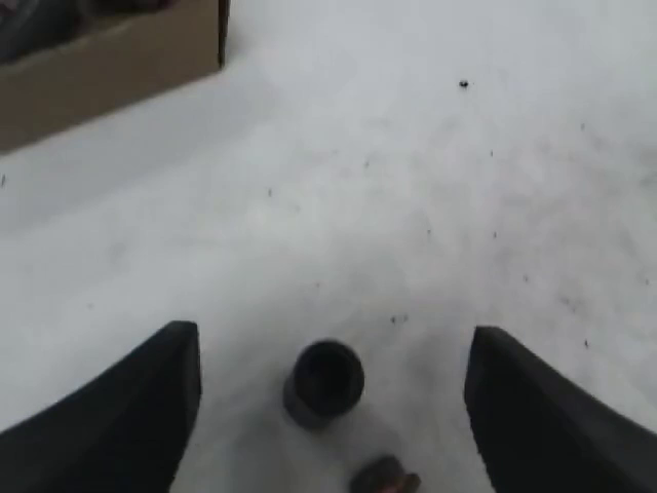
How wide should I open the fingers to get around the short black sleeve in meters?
Somewhere near 0.017 meters.

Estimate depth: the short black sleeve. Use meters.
About 0.124 meters.

